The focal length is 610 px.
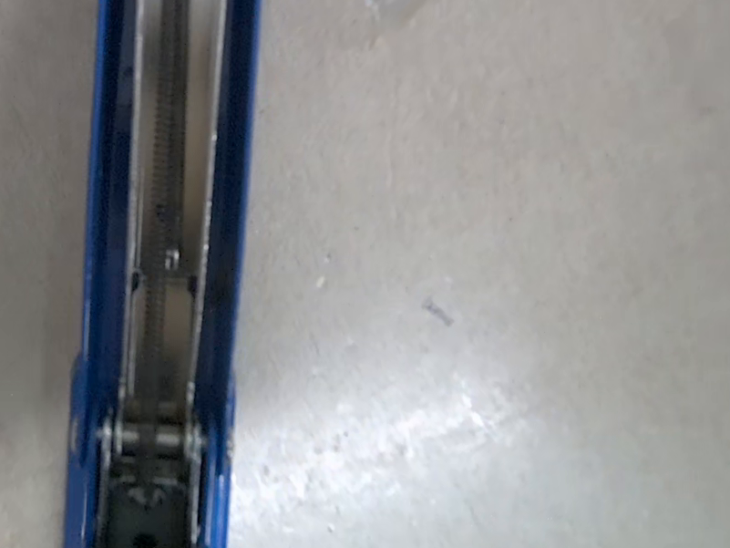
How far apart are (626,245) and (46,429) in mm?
116

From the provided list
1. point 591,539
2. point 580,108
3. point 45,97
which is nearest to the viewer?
point 45,97

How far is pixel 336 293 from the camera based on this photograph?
12.5cm

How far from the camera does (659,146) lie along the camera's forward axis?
136 millimetres

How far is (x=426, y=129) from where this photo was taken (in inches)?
4.83

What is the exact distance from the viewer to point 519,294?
0.135 meters

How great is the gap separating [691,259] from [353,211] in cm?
6.3

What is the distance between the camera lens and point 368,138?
0.120 meters

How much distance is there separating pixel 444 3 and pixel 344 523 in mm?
96

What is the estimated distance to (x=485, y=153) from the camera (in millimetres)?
127

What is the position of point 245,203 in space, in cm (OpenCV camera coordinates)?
(-2.0, -1.1, 10.4)

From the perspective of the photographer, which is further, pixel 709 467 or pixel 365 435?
pixel 709 467

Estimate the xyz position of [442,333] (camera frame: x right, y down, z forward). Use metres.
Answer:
(0.013, 0.010, 0.133)

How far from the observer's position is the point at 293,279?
0.122 meters

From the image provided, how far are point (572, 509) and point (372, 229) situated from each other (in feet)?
0.224

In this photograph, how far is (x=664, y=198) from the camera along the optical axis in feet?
0.454

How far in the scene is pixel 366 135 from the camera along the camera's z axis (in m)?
0.120

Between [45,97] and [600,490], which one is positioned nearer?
[45,97]

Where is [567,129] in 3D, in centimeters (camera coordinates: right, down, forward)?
(3.3, -2.5, 13.0)

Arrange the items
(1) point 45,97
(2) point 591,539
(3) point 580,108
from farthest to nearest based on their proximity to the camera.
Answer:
(2) point 591,539 > (3) point 580,108 > (1) point 45,97

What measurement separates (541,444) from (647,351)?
1.00 inches

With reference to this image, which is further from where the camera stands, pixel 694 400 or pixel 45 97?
pixel 694 400
